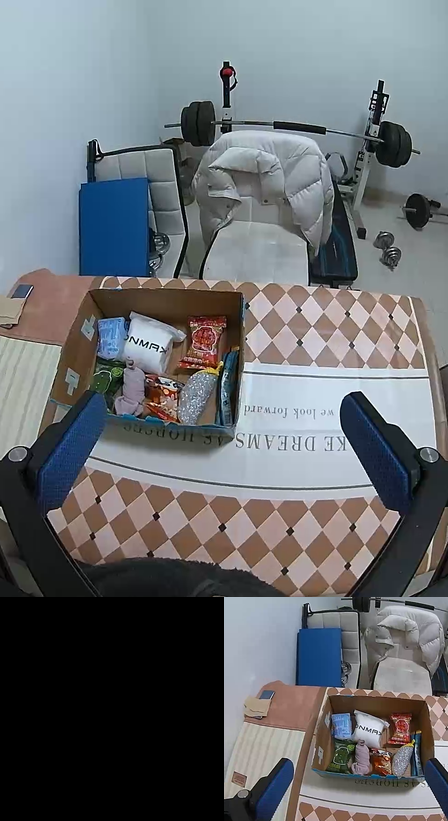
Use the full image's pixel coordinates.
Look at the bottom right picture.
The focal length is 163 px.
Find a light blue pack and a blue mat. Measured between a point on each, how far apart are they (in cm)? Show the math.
Light blue pack: pixel (341, 725), depth ≈ 54.9 cm
Blue mat: pixel (318, 656), depth ≈ 102.9 cm
Gap across the image ≈ 47.4 cm
Depth gap = 102.9 − 54.9 = 48.0 cm
Distance = √(gap across the image² + depth gap²) = √(47.4² + 48.0²) = 67.5 cm
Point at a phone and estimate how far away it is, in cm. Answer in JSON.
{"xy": [267, 695], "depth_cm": 69.6}
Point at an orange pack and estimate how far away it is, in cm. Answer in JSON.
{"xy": [380, 761], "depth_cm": 48.7}
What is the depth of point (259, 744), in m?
0.564
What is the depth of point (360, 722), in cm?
53.6
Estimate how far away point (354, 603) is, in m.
1.459
